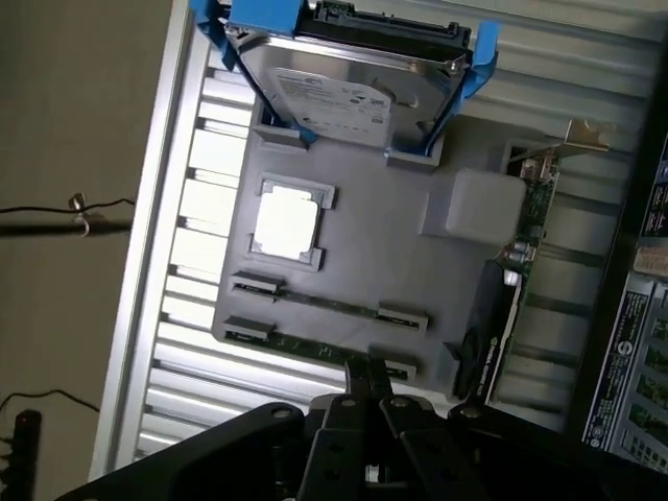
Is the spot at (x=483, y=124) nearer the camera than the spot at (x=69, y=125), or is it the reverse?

the spot at (x=483, y=124)

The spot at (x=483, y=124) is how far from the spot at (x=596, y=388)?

20.8 centimeters

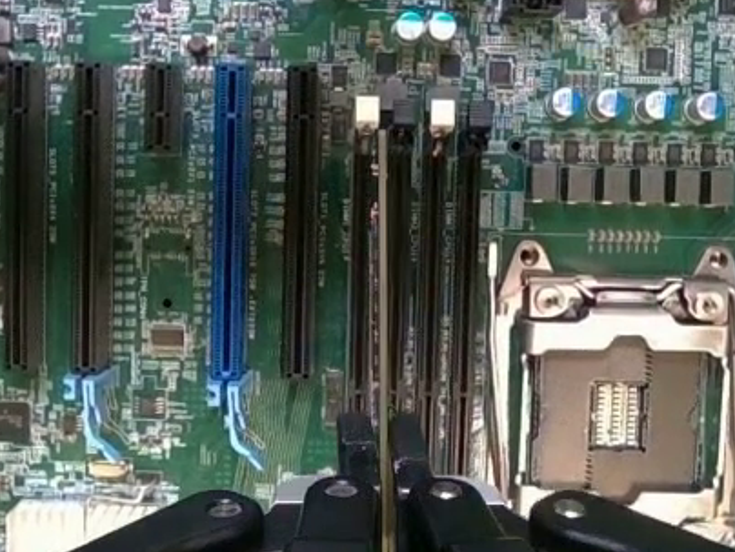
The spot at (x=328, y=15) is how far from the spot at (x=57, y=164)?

9.2 centimeters

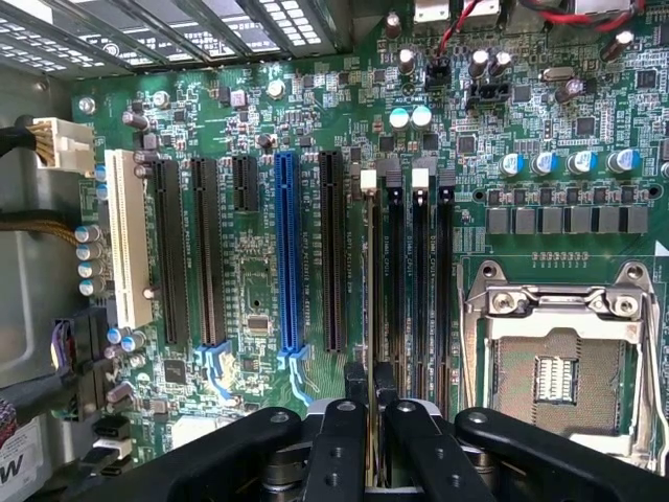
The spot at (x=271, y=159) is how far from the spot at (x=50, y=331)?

14.1 centimeters

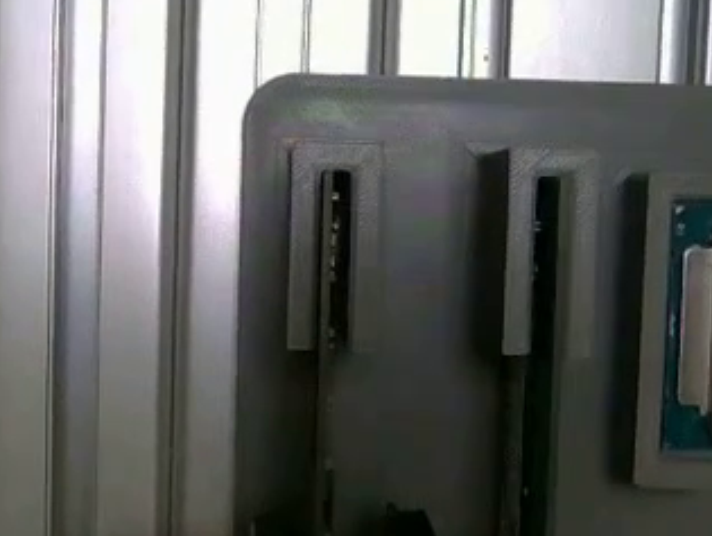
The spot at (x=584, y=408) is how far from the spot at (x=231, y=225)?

7.8 centimeters

